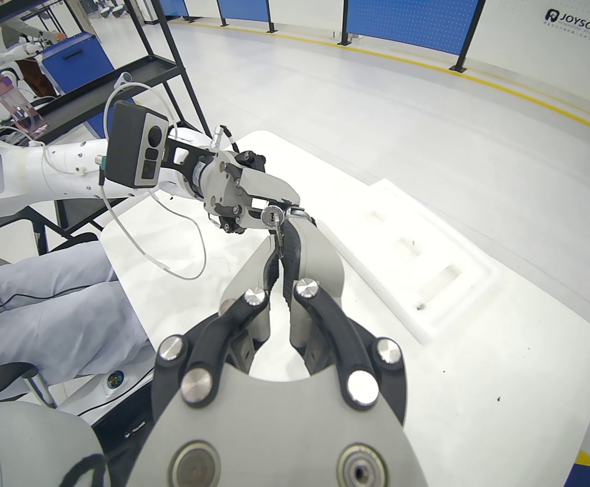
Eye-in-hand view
more distant of pixel (x=55, y=239) / pixel (x=424, y=323) ... pixel (x=55, y=239)
pixel (x=220, y=88) behind pixel (x=403, y=137) (depth) ... 0.85 metres
Euclidean distance pixel (x=55, y=239) to pixel (x=213, y=14) ... 5.25 metres
3D dist pixel (x=472, y=218) to pixel (x=424, y=323) ... 1.16 metres
depth of pixel (x=472, y=218) ... 1.17 metres
estimated depth of pixel (x=213, y=14) ... 4.16 metres
